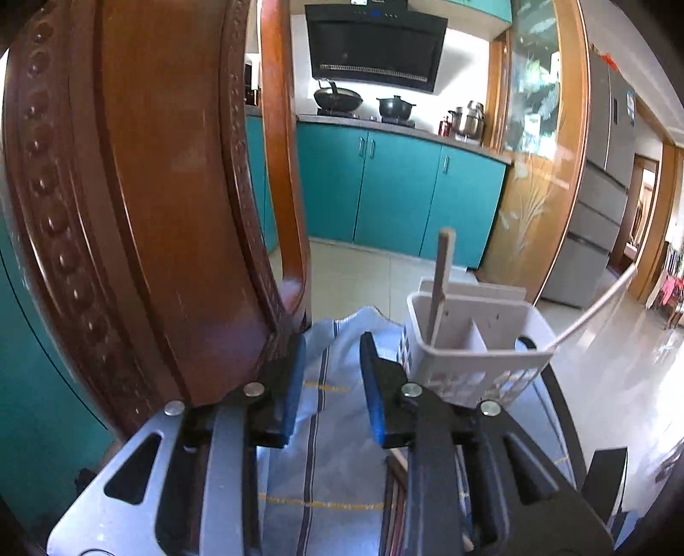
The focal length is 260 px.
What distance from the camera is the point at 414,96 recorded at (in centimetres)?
152.2

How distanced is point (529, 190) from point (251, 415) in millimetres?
1470

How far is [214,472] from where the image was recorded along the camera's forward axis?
1.64 inches

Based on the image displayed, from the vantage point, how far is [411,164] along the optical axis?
132.9 cm

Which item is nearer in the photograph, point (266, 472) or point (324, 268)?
point (266, 472)

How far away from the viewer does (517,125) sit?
110.0cm

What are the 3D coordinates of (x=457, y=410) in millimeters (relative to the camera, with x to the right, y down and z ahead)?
(40, 43, 68)

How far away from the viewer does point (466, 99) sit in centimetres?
144.9

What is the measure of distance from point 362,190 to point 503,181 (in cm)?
90.1

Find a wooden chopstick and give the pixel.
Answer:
(440,282)

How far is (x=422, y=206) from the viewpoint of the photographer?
1.438 m

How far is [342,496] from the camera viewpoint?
0.575 feet

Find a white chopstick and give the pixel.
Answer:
[599,304]

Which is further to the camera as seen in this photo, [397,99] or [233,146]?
[397,99]

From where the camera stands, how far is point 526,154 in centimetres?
101.7

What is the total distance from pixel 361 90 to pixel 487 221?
1275mm

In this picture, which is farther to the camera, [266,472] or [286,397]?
[266,472]

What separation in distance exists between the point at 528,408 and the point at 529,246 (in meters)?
1.032

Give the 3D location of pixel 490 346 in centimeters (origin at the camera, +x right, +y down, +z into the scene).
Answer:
(15.9, 7.0, 22.1)

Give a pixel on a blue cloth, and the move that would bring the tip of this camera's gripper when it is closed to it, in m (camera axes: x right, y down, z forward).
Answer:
(338, 471), offset (0.007, 0.149, 0.067)

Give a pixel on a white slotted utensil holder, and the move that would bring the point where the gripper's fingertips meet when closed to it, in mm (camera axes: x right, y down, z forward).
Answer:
(470, 342), offset (128, 26, 80)
